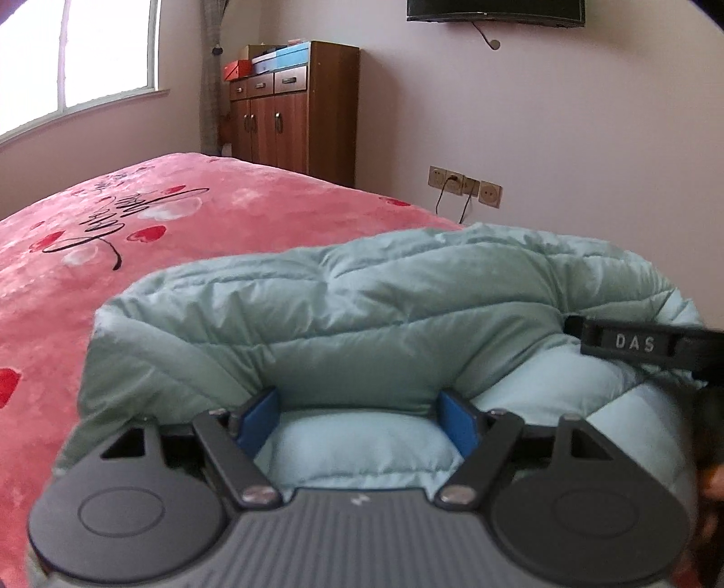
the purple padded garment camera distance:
No purple padded garment visible
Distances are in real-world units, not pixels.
pixel (366, 139) distance from pixel (525, 124):
0.73 m
